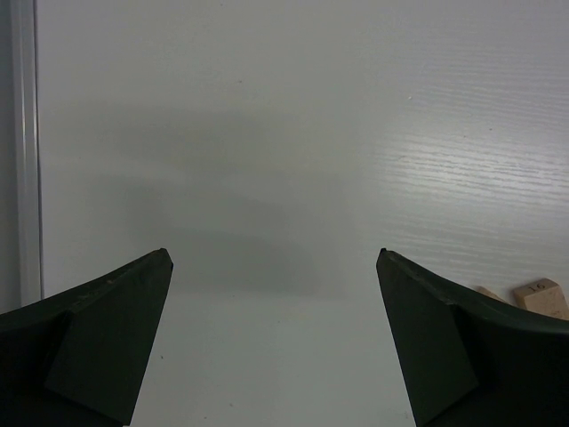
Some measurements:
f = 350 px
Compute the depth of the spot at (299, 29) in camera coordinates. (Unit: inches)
9.2 inches

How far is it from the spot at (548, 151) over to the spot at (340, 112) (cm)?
13.9 centimeters

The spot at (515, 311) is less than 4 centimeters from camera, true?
No

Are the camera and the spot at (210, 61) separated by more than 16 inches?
No

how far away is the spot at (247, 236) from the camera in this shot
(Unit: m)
0.262 meters

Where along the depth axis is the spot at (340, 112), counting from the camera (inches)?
9.4 inches

